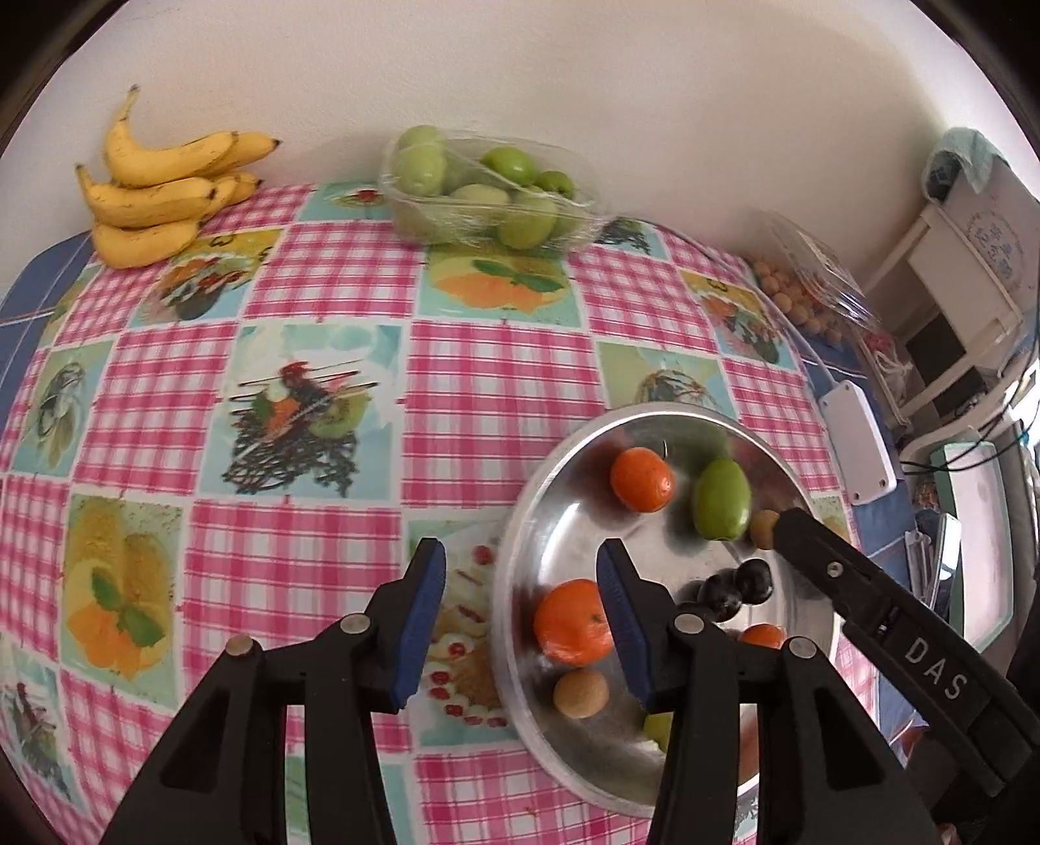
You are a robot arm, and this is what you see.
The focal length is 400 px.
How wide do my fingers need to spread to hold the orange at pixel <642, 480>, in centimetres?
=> 3.9cm
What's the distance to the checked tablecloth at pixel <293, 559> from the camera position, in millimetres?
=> 170mm
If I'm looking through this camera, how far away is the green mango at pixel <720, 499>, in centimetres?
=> 21.0cm
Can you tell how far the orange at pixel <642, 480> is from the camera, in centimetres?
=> 20.6cm
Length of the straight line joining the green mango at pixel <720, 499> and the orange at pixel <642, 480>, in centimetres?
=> 5.3cm
